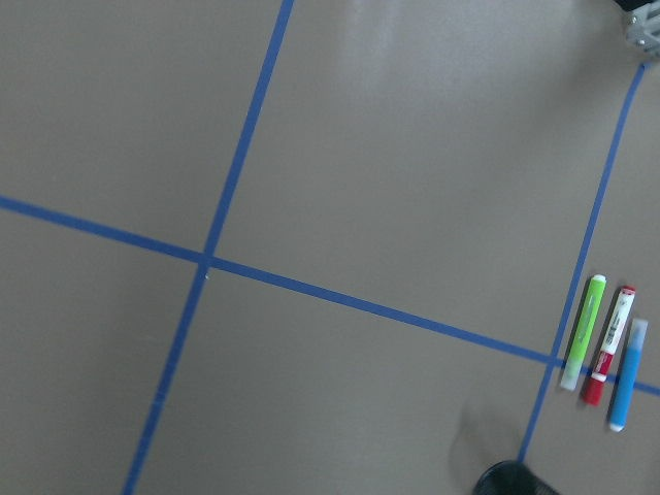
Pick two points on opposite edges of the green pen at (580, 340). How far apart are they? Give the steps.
True size ≈ 13.5 cm
Opposite edges: (566, 389), (600, 275)
Size in pixels = sqrt((600 - 566)^2 + (389 - 275)^2) = 119 px
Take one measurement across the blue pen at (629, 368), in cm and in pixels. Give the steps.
True size ≈ 13.6 cm
Opposite edges: (615, 431), (641, 320)
Size in pixels = sqrt((641 - 615)^2 + (431 - 320)^2) = 114 px
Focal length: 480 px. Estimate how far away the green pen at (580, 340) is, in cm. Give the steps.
Depth = focal length * true size / size in pixels = 480 * 13.5 / 119 = 54.5 cm
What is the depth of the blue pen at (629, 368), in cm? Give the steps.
Depth = focal length * true size / size in pixels = 480 * 13.6 / 114 = 57.3 cm
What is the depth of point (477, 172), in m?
0.505
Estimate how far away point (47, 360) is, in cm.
40.8
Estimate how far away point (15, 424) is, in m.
0.405
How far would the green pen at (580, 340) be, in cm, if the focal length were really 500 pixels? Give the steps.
Depth = focal length * true size / size in pixels = 500 * 13.5 / 119 = 56.7 cm
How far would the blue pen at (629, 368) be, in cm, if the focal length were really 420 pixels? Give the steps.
Depth = focal length * true size / size in pixels = 420 * 13.6 / 114 = 50.1 cm
